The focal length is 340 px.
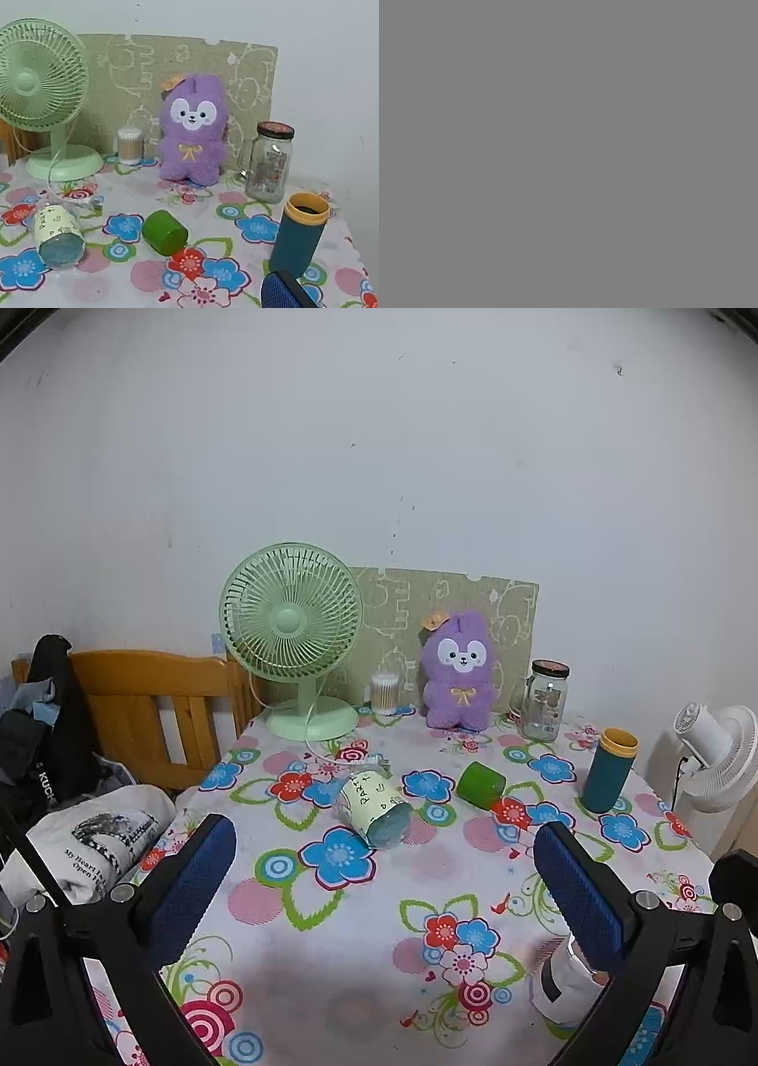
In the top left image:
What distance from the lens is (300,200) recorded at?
1.417 feet

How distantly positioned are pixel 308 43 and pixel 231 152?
0.973 ft

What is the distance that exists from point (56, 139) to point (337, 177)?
0.64m

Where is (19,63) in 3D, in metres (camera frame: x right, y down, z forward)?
(-0.284, -0.160, 0.513)

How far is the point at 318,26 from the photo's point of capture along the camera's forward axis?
0.64m

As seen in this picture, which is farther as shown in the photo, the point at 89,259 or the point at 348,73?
the point at 348,73

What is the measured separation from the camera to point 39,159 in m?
0.67

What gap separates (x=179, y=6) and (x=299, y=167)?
1.428ft

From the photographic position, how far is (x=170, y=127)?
2.201 ft

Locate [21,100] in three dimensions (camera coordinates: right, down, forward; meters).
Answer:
(-0.290, -0.098, 0.537)

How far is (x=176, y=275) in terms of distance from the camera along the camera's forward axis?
42.0cm

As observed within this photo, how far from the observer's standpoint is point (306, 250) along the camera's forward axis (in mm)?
406

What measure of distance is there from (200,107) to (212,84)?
0.206 feet

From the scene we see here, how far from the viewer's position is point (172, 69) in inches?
27.97

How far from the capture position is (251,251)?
0.48m

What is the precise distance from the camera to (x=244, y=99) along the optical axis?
717 millimetres

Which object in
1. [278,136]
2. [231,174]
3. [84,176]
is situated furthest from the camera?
[231,174]

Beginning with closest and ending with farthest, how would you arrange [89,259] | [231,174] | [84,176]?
1. [89,259]
2. [84,176]
3. [231,174]

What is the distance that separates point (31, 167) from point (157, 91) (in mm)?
319

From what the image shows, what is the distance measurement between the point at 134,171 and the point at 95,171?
0.272 feet

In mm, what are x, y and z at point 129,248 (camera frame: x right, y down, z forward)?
(-83, 134, 461)

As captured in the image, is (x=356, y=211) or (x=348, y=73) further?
(x=356, y=211)

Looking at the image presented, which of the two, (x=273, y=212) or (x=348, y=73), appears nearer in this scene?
(x=273, y=212)
